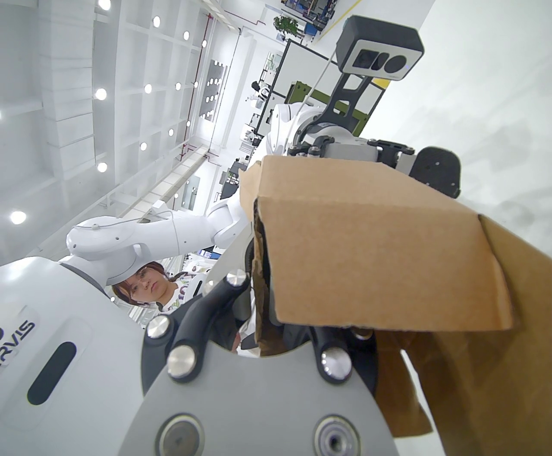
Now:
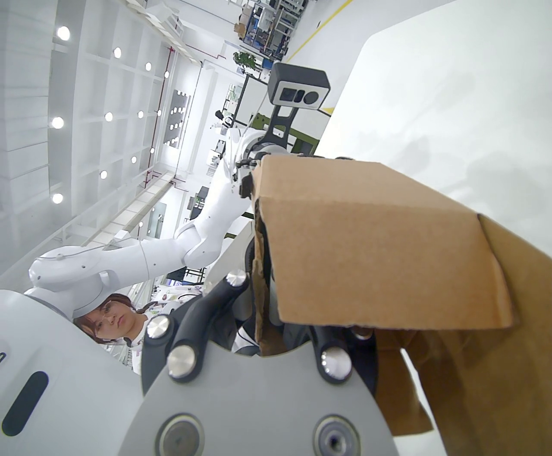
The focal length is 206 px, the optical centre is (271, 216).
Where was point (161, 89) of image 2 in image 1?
[198, 59]
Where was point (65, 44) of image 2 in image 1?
[106, 14]
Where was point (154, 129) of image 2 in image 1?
[190, 101]
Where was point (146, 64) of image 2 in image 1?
[184, 32]
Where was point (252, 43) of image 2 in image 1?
[294, 6]
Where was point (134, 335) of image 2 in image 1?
[165, 301]
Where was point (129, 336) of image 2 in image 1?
[161, 301]
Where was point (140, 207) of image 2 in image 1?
[176, 179]
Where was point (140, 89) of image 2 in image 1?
[178, 60]
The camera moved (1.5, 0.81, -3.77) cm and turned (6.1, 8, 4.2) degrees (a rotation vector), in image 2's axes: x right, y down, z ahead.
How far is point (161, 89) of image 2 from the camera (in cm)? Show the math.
Match in image 1: (198, 59)
Lens distortion: too large to triangulate
Depth by eye ≈ 577.8 cm
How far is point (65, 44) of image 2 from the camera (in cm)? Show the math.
Match in image 1: (106, 14)
Lens distortion: too large to triangulate
Depth by eye ≈ 292.6 cm
